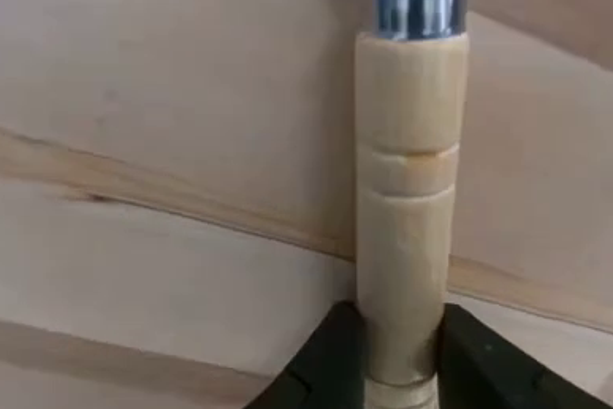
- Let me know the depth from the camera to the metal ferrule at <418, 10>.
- 7.2 cm
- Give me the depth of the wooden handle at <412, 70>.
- 7.5 cm
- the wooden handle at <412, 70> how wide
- 1.6 cm
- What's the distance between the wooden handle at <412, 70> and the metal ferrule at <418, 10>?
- 0.8 cm
